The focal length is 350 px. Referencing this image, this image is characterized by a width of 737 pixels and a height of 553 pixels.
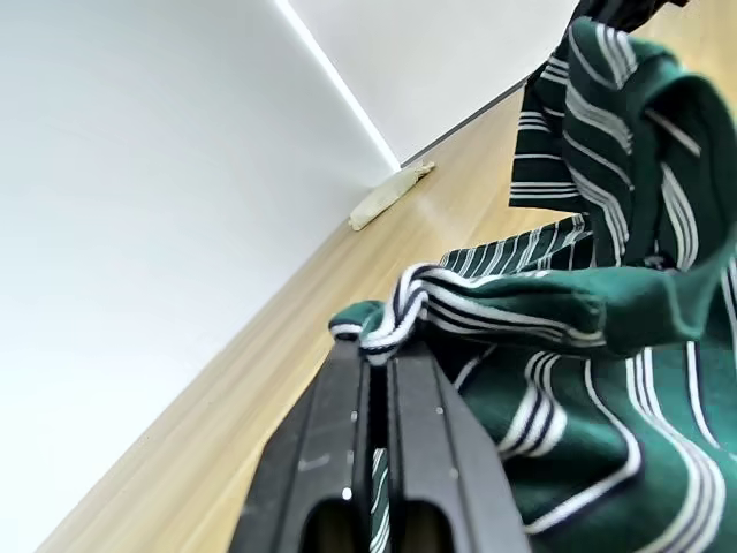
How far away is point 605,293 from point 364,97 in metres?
1.113

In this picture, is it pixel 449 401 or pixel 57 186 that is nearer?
pixel 449 401

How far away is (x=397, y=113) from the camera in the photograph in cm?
100.1

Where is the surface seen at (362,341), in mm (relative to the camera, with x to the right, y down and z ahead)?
(-2, 9, 74)

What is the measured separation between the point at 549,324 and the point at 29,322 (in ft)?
2.264

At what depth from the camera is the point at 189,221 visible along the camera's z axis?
678 millimetres

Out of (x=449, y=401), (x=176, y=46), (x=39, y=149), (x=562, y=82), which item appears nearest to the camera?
(x=449, y=401)

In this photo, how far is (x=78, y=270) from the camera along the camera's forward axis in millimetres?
553

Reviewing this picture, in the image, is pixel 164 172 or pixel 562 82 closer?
pixel 562 82

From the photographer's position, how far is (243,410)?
43.4 centimetres

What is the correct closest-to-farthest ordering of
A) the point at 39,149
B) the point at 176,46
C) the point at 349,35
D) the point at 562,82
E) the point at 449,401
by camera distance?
1. the point at 449,401
2. the point at 562,82
3. the point at 39,149
4. the point at 176,46
5. the point at 349,35

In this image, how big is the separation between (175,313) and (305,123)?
1.885 feet

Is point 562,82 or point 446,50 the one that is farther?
point 446,50

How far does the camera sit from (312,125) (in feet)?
2.983

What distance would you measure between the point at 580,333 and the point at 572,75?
0.080 m

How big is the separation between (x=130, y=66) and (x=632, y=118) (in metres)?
0.857

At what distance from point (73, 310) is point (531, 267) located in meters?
0.653

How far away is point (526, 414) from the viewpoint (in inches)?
3.19

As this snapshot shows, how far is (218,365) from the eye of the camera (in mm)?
664

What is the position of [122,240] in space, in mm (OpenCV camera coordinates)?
(-431, -101, 600)

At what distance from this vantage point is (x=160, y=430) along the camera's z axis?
590 mm

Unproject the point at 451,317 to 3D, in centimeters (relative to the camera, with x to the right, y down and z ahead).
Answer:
(1.8, 0.4, 7.8)

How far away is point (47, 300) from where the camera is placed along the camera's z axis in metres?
0.522
